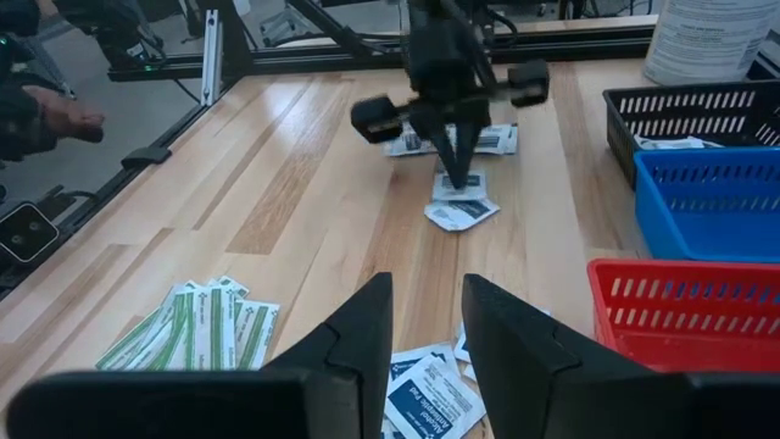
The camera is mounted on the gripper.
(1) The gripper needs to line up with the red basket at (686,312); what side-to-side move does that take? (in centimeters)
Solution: 16.7 centimeters to the right
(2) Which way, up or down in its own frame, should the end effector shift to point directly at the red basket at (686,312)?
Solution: down
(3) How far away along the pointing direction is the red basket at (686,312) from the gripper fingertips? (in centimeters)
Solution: 10.4 centimeters
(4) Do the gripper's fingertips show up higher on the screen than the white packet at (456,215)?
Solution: no
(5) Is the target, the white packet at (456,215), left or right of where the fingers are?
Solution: right
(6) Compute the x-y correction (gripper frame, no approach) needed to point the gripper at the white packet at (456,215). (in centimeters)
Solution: 4.9 centimeters to the right and 6.6 centimeters down
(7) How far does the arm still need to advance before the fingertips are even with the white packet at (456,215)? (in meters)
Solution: 0.241 meters
